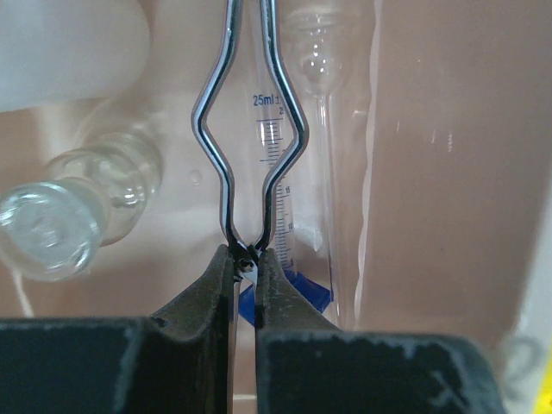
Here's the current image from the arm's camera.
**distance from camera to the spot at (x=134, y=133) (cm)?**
20.6 centimetres.

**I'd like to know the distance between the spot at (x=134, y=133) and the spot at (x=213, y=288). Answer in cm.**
14.0 centimetres.

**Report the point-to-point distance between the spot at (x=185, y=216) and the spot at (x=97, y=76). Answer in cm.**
9.6 centimetres.

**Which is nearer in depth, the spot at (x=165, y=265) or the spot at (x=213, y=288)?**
The spot at (x=213, y=288).

